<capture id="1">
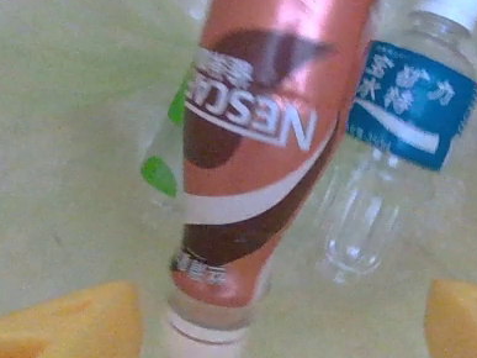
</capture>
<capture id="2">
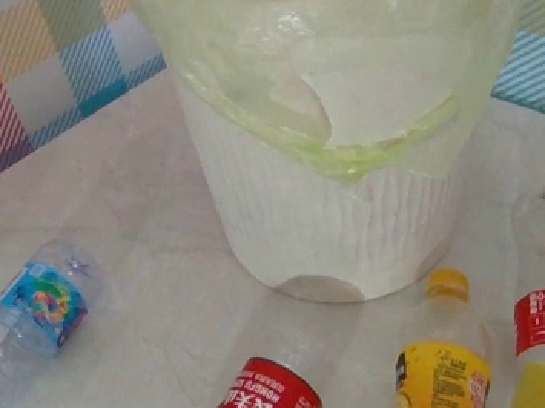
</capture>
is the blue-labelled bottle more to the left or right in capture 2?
left

